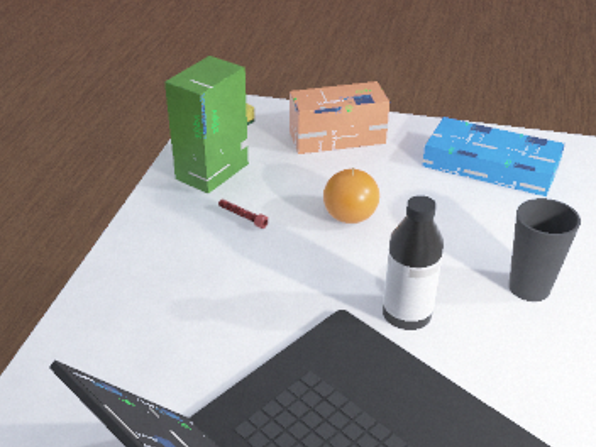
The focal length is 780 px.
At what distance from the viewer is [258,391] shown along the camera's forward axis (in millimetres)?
822

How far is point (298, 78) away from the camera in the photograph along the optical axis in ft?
9.554

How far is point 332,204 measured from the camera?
1.036 m

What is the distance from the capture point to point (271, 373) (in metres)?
0.842

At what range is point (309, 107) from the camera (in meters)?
1.168

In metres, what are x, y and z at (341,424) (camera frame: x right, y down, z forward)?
(0.043, 0.202, 0.790)

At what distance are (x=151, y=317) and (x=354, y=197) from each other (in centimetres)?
30.4

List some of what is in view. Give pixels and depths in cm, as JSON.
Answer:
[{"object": "box", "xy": [209, 122], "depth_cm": 106.0}, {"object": "bottle", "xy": [413, 266], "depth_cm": 85.4}]

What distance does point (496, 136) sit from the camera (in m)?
1.173

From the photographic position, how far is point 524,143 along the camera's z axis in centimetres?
115.9

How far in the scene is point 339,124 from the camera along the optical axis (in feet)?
3.894

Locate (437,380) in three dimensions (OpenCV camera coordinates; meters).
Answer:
(0.147, 0.166, 0.839)
